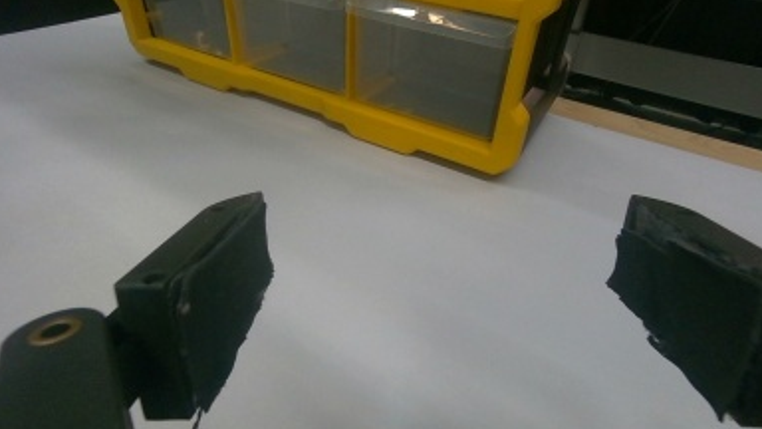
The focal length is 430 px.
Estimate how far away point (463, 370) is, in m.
0.184
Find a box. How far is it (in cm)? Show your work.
Location: (431, 50)
Endpoints: (412, 113), (433, 6)
Size in the image = √((433 - 412)² + (113 - 6)²) = 109 px
Real size ≈ 7.6 cm
Distance = focal length × real size / size in the image = 430 × 7.6 / 109 = 30.0 cm
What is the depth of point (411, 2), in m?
0.269
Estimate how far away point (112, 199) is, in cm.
26.1
